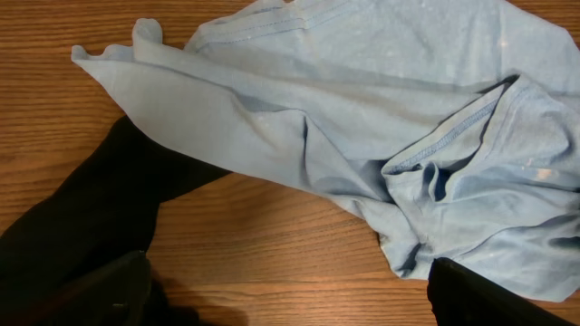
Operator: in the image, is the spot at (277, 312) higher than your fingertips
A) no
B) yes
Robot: A
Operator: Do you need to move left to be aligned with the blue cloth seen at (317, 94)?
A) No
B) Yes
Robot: A
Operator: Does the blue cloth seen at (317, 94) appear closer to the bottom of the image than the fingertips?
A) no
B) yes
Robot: A
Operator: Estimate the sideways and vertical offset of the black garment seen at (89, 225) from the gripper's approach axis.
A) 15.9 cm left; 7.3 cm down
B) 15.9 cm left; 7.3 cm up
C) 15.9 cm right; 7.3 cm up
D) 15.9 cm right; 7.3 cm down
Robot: A
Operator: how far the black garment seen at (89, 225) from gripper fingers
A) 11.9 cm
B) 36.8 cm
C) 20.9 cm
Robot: C
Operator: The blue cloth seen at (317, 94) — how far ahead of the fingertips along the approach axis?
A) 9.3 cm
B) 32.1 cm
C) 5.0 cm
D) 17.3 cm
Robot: D
